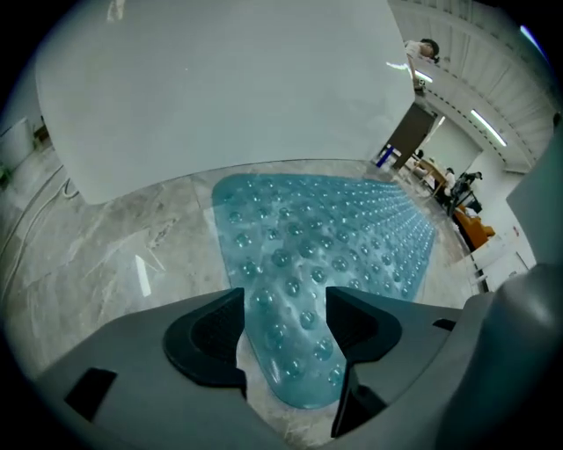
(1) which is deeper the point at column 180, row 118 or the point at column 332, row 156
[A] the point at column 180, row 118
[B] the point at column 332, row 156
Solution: [B]
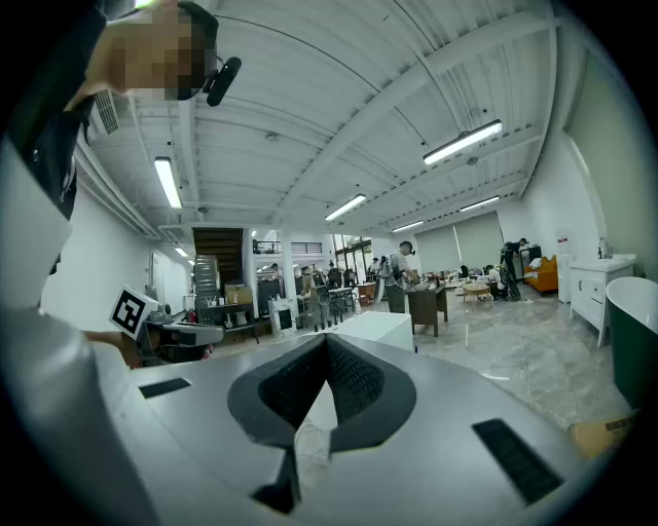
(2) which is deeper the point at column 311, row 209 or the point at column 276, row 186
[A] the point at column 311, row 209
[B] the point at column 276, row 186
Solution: [A]
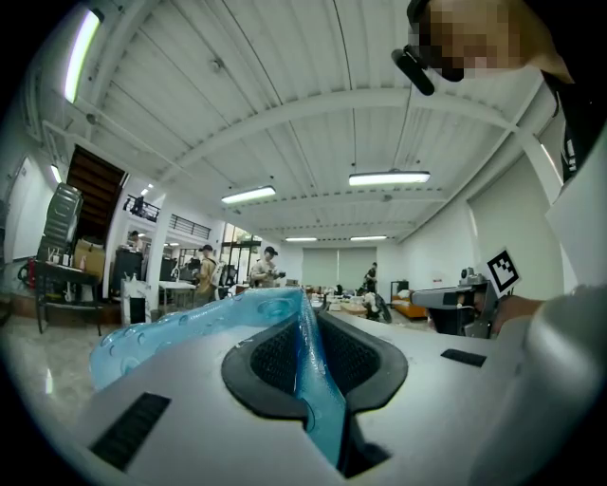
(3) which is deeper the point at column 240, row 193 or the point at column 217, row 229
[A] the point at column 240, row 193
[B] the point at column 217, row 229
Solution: [B]
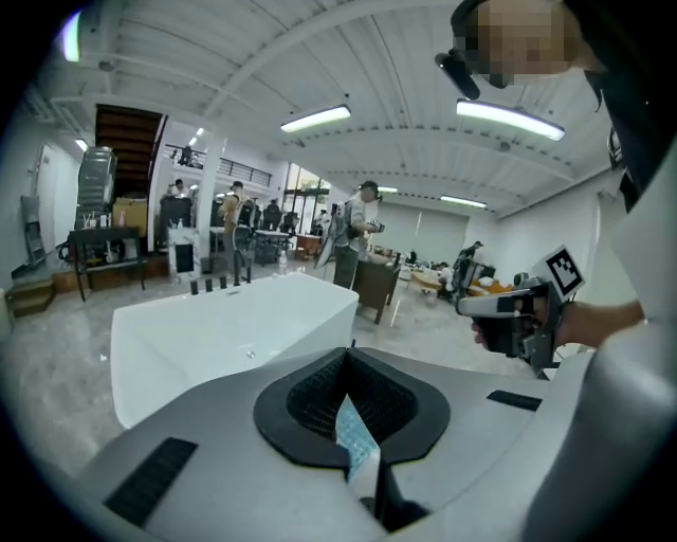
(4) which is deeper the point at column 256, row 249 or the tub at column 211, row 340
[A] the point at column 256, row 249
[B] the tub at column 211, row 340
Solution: [A]
